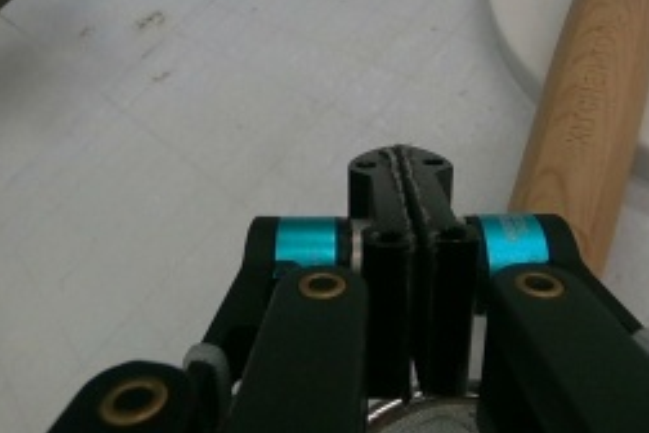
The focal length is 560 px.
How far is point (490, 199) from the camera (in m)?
0.157
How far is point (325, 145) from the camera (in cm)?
19.4
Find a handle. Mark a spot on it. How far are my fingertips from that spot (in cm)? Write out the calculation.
Where the fingertips would meet: pixel (381, 207), depth ≈ 11.2 cm
Handle: pixel (596, 83), depth ≈ 13.0 cm
Ahead = object depth - fingertip depth = 13.0 - 11.2 = 1.8 cm
Right of the fingertips ≈ 5.2 cm
Down from the fingertips ≈ -2.8 cm
Total distance = √(ahead² + right² + down²) = √(1.8² + 5.2² + (-2.8)²) = 6.2 cm
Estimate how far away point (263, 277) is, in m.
0.081
